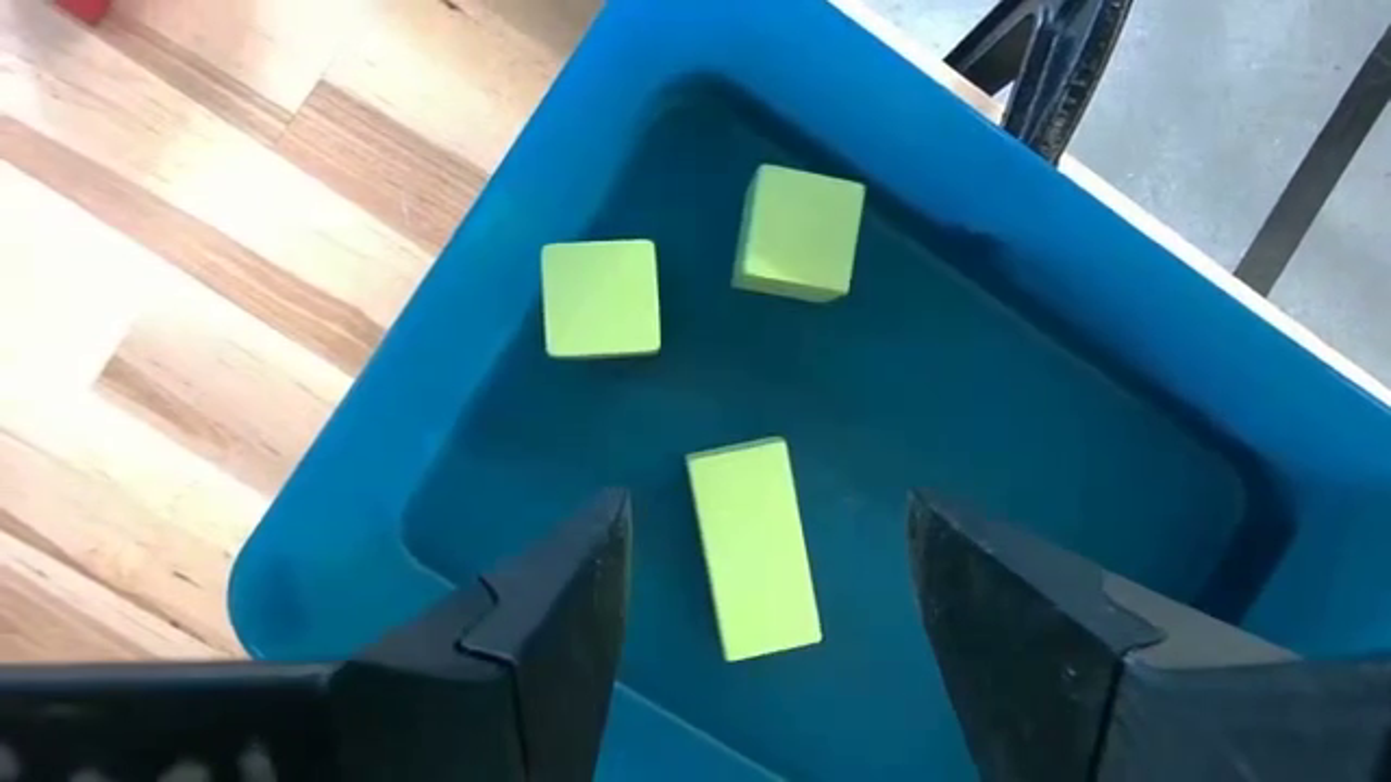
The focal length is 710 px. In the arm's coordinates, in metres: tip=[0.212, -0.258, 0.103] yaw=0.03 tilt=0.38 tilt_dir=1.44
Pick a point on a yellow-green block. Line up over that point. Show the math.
Yellow-green block: at (742, 474)
Going straight down, the gripper lands at: (724, 465)
Gap right in the image ≈ 0.005 m
Gap up in the image ≈ -0.002 m
Image right, in the arm's axes = (cos(yaw), sin(yaw)) = (cos(0.03), sin(0.03)) = (1.000, 0.030)
Image up, in the arm's axes = (-sin(yaw), cos(yaw)) = (-0.030, 1.000)
Move = gap right × image right + gap up × image up = 0.005 × (1.000, 0.030) + (-0.002) × (-0.030, 1.000) = (0.005, -0.002) m
New position = tip + move = (0.212, -0.258) + (0.005, -0.002) = (0.217, -0.260) m
Distance to move = √(0.005² + (-0.002)²) = 0.005 m
Lined up already (within 0.02 m)? 0.005 < 0.02, so yes
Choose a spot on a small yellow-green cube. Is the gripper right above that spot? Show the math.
Small yellow-green cube: at (600, 313)
Going straight down, the gripper lands at: (724, 465)
Gap right in the image ≈ -0.034 m
Gap up in the image ≈ 0.041 m
Image right, in the arm's axes = (cos(yaw), sin(yaw)) = (cos(0.03), sin(0.03)) = (1.000, 0.030)
Image up, in the arm's axes = (-sin(yaw), cos(yaw)) = (-0.030, 1.000)
Move = gap right × image right + gap up × image up = -0.034 × (1.000, 0.030) + 0.041 × (-0.030, 1.000) = (-0.035, 0.040) m
New position = tip + move = (0.212, -0.258) + (-0.035, 0.040) = (0.177, -0.218) m
Distance to move = √((-0.035)² + 0.040²) = 0.053 m
Lined up (within 0.02 m)? 0.053 ≥ 0.02, so no
